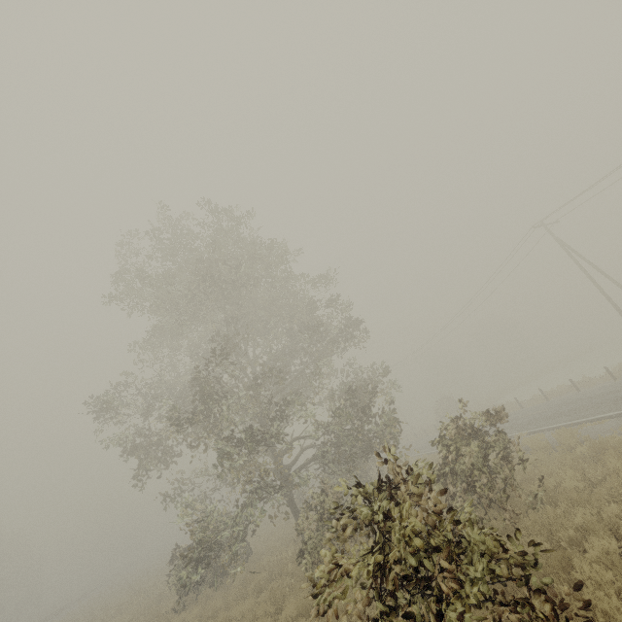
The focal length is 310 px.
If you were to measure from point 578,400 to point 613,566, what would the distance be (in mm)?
15720

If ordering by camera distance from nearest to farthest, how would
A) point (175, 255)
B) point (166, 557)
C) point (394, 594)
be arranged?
1. point (394, 594)
2. point (175, 255)
3. point (166, 557)

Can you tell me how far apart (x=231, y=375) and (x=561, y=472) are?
43.1ft

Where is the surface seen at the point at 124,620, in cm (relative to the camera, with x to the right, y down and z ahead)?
(-1007, 1675, 1683)

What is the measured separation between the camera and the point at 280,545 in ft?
56.0

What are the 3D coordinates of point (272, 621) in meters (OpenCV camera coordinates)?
(-1.11, 8.95, 8.97)

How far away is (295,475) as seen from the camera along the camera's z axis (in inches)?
558

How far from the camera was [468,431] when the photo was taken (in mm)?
9438

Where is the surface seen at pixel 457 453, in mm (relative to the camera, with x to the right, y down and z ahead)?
(4347, 4231, 9242)

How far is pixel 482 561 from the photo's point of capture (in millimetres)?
3508

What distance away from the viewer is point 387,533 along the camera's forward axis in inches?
177

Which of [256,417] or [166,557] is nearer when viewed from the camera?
[256,417]

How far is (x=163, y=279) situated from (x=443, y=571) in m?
16.1

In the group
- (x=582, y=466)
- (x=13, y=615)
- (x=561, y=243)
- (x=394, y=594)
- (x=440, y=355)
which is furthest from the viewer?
(x=440, y=355)

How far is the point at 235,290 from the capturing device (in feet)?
54.0

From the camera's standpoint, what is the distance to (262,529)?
25922mm

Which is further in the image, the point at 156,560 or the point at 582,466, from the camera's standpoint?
the point at 156,560

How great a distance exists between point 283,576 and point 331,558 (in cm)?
989

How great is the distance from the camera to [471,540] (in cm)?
374

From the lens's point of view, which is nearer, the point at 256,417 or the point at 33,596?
the point at 256,417
